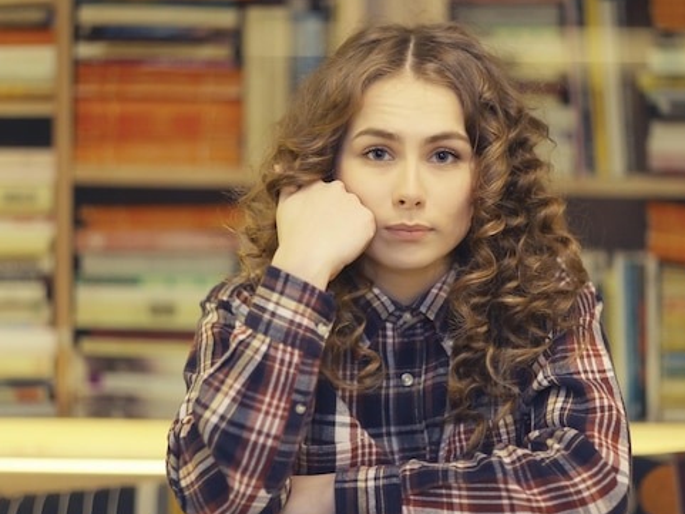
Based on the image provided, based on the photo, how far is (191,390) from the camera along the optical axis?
4.66ft

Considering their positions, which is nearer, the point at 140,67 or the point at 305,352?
the point at 305,352

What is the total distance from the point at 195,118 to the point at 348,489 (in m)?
1.31

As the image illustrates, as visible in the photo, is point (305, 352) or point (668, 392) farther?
point (668, 392)

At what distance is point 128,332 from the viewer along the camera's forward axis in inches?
98.2

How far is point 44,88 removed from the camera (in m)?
2.45

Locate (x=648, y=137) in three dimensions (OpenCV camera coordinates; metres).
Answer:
(0.62, -0.24, 2.42)

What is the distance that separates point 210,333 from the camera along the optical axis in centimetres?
147

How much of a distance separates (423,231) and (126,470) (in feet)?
3.87

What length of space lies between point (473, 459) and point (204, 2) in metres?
1.34

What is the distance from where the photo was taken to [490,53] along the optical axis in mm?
1656

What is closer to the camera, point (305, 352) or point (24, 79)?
point (305, 352)

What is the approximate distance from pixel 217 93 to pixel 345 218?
107 cm

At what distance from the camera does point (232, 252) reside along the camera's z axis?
2.49 meters

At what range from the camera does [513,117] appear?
62.8 inches

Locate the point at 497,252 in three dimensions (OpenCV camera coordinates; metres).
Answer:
(0.20, -0.01, 1.58)

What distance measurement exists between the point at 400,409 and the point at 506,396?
142mm

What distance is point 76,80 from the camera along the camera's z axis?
2441mm

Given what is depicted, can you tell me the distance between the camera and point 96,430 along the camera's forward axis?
2461 mm

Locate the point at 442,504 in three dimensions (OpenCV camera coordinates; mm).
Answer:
(106, 264, 1277)

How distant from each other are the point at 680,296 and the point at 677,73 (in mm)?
452
